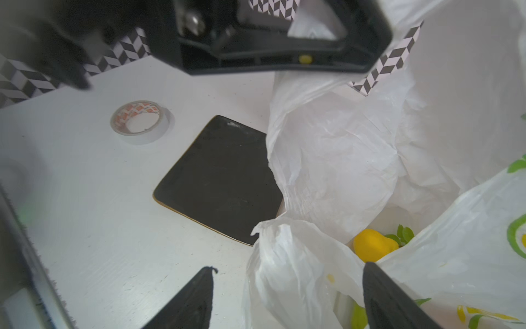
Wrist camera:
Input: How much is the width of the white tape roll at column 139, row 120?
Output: 101 mm.
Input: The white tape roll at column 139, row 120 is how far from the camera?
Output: 388 mm.
